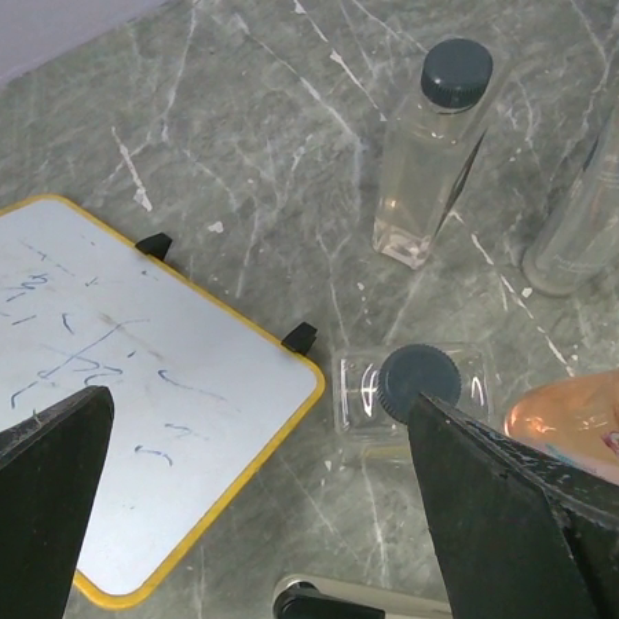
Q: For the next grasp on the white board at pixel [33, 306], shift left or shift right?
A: left
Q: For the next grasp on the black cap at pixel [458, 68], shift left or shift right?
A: right
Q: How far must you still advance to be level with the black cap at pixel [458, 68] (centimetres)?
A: 20.5 centimetres
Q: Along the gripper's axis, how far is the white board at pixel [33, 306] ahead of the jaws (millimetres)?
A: 174 millimetres
